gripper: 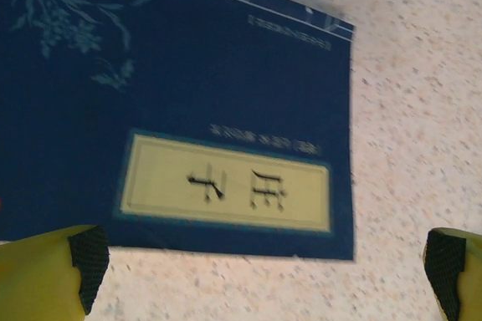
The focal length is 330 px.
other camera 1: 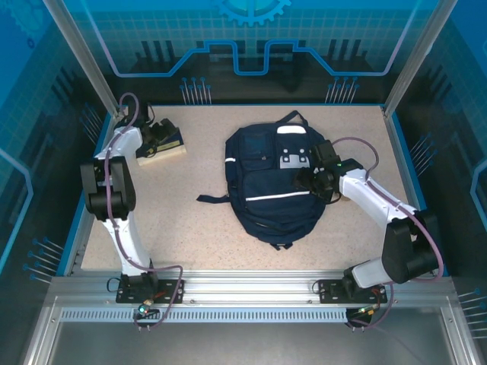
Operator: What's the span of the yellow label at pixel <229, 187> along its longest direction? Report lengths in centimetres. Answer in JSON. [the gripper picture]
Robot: {"estimate_cm": 9.2}
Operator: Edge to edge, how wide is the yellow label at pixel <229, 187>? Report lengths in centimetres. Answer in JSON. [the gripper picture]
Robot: {"estimate_cm": 3.1}
